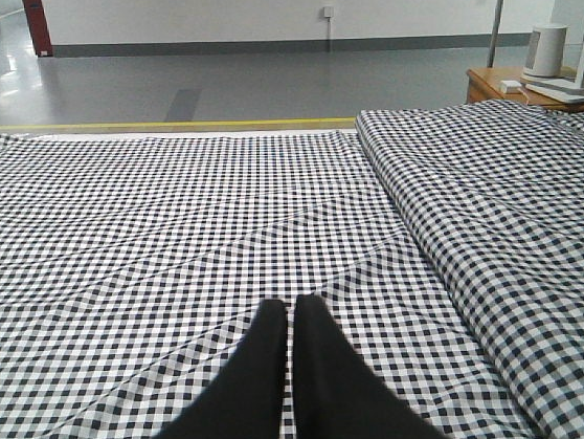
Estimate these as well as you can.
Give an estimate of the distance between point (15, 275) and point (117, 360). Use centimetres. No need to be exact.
About 31 centimetres.
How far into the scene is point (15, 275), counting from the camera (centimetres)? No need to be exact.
About 90 centimetres.
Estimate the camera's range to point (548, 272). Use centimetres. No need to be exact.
About 74 centimetres.
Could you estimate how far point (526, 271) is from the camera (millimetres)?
About 735 millimetres.
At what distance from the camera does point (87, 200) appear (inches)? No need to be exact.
About 45 inches.
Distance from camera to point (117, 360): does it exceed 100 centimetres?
No.
